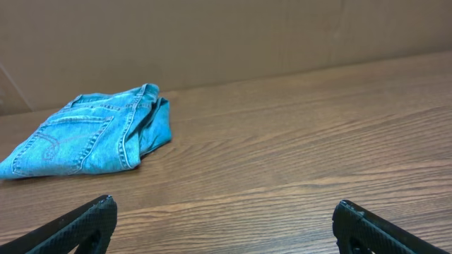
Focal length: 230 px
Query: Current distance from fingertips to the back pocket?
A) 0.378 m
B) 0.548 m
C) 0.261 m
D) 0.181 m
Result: A)
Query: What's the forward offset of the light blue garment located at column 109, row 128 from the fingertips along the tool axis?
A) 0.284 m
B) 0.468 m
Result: A)
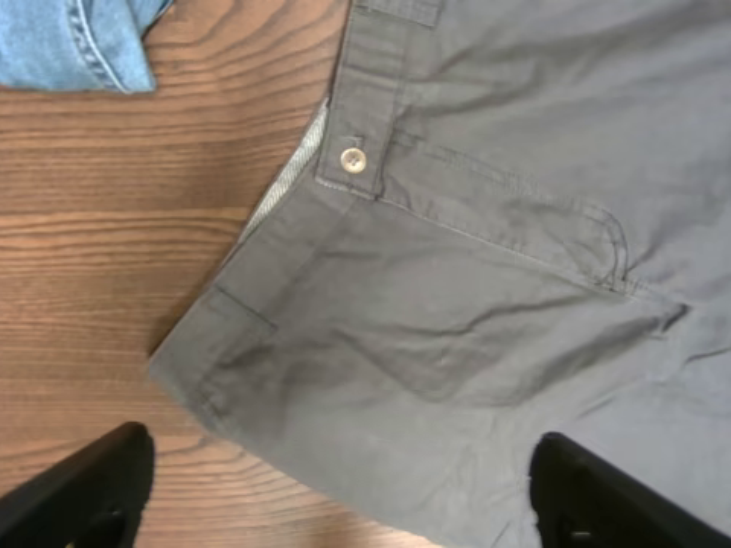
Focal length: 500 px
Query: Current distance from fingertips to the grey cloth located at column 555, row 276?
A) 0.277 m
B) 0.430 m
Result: A)
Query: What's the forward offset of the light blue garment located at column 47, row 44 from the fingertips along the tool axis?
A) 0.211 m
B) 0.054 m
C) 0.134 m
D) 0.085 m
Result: A)
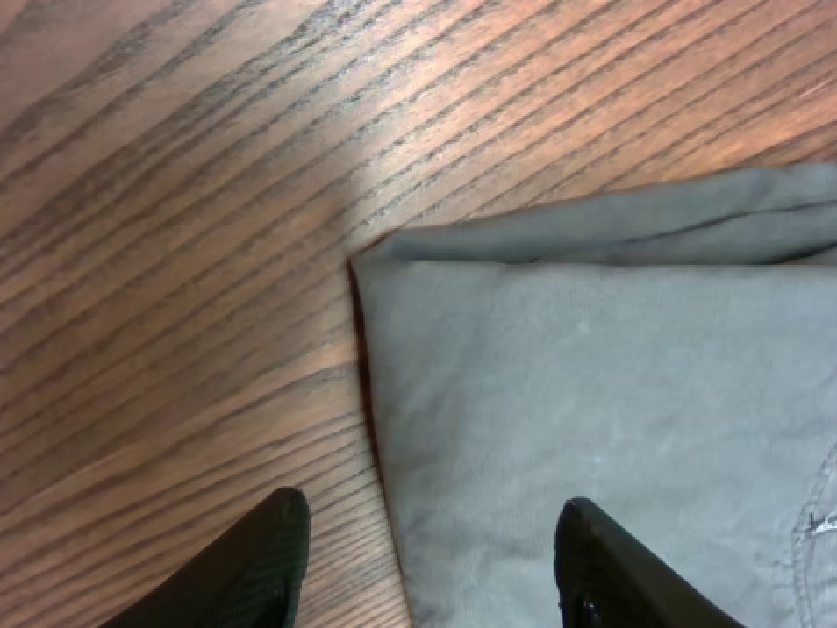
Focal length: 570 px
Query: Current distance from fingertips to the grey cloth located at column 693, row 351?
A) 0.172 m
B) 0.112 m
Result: B)
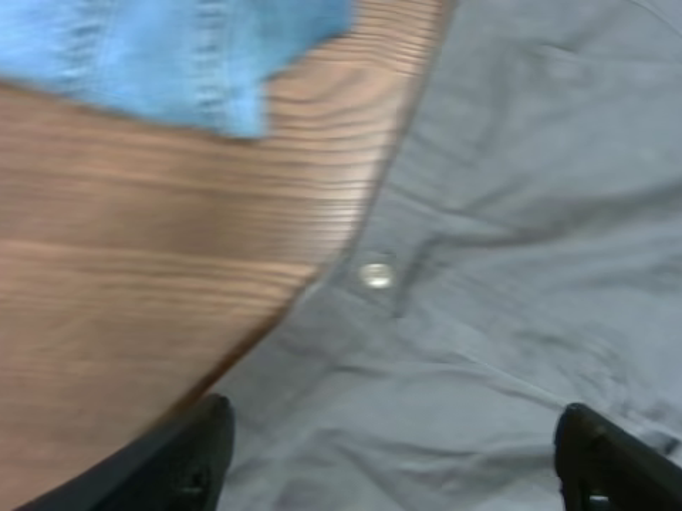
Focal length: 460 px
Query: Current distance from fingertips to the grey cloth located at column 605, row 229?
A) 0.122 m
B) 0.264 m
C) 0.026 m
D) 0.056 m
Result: B)
